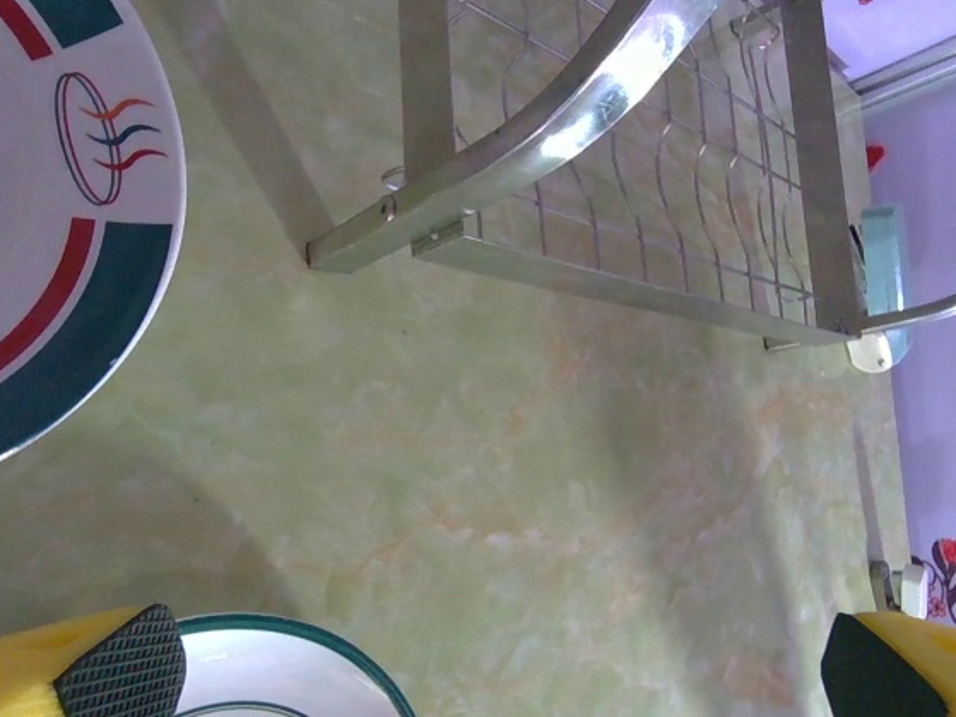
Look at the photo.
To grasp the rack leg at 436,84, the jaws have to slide left.
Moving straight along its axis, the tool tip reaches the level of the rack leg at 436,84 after 18 cm.
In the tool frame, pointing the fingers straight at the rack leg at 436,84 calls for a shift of 3 cm left and 5 cm up.
